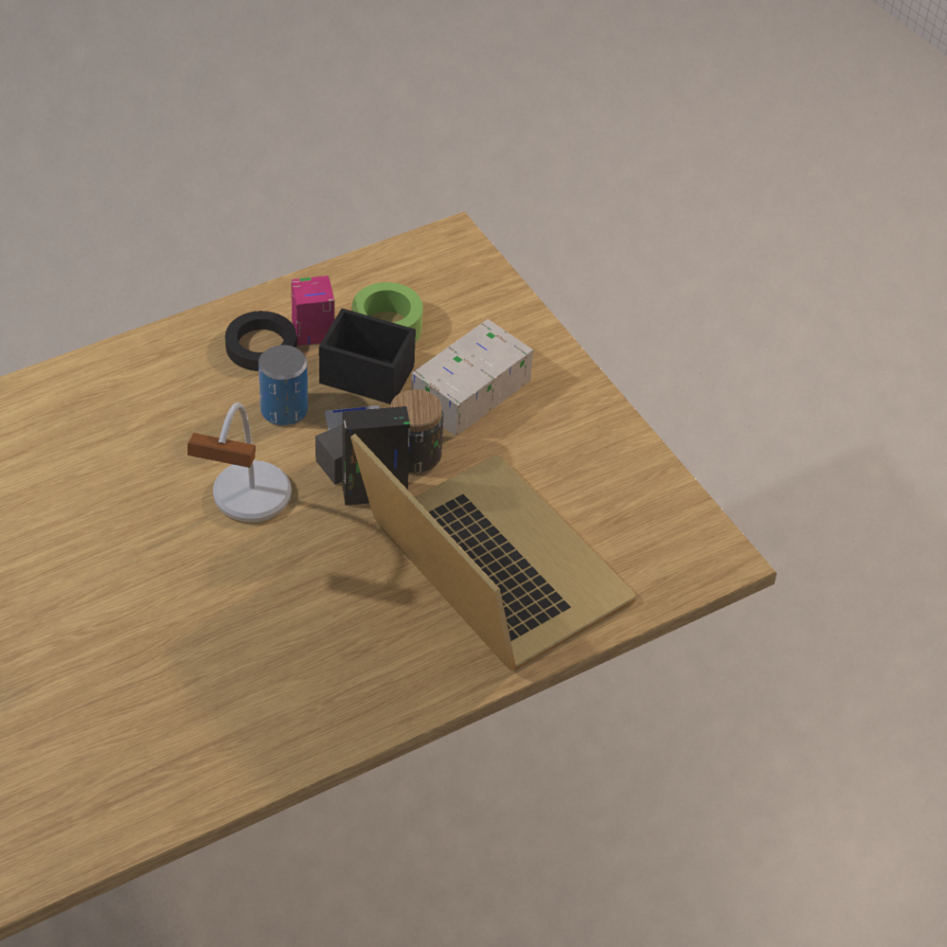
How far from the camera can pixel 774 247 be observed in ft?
16.38

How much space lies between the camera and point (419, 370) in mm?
3288

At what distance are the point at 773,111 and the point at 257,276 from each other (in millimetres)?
1417

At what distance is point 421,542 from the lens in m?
3.00

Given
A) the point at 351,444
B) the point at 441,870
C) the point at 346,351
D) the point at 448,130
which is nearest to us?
the point at 351,444

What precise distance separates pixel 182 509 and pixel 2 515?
264 mm

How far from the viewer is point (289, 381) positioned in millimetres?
3217

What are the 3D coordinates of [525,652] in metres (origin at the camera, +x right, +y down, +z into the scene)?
(0.073, 0.254, 3.005)

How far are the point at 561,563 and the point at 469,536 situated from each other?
143 millimetres

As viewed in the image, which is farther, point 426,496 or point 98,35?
point 98,35

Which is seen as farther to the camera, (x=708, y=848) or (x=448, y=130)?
(x=448, y=130)

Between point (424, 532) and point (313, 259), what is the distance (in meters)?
2.04

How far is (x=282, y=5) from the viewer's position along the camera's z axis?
5537 millimetres

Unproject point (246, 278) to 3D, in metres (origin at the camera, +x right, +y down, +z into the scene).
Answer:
(-0.517, -0.443, 4.837)

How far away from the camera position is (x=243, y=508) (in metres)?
3.15

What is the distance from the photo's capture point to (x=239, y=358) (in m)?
3.36

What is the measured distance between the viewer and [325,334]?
340.4cm
